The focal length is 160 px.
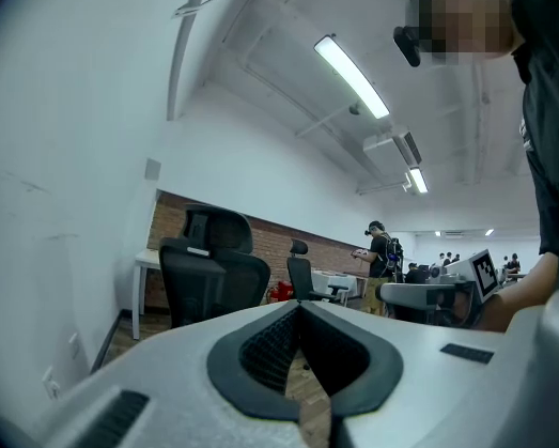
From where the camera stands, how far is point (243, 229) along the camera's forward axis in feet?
2.120

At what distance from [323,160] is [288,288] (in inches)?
100.53

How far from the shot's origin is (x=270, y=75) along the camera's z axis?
6.035 feet

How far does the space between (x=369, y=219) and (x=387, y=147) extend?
2579mm

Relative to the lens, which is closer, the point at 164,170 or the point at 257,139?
the point at 164,170

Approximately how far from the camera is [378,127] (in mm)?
2266

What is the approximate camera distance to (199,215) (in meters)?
0.567

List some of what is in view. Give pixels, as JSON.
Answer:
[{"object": "white ceiling", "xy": [275, 15]}]

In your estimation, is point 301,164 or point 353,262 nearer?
point 301,164

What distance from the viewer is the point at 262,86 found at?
1.915 meters

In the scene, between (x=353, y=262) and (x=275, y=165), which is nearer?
(x=275, y=165)

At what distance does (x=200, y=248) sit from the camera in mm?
578

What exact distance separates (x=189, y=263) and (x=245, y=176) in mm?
1793

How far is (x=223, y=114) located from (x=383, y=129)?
2664 millimetres

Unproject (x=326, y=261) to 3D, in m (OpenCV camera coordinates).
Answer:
(0.977, 0.793, 3.234)

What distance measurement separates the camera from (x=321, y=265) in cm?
313.7

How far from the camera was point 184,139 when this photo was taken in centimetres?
173.8

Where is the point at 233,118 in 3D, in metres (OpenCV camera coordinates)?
(-0.701, -1.536, 2.085)
